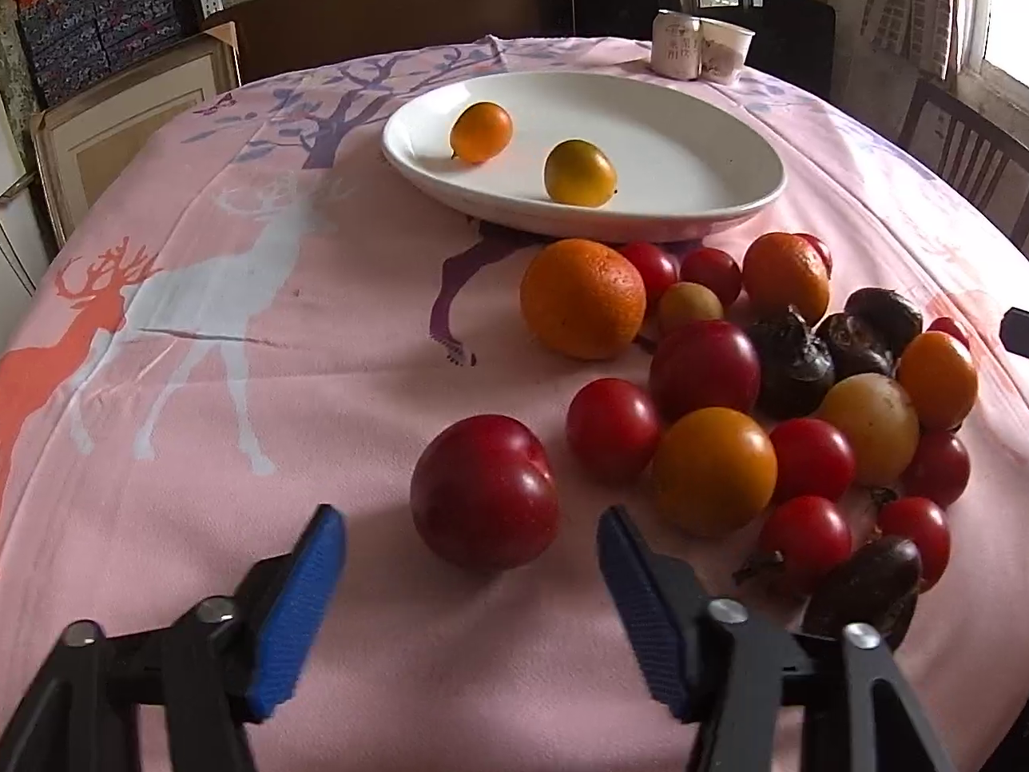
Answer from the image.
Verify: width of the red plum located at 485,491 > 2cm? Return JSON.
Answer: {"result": true}
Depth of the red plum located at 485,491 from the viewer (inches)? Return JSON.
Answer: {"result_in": 4.4}
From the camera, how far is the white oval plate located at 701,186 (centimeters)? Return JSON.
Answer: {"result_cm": 27.2}
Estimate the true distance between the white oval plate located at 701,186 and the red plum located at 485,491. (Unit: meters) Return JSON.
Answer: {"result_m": 0.266}
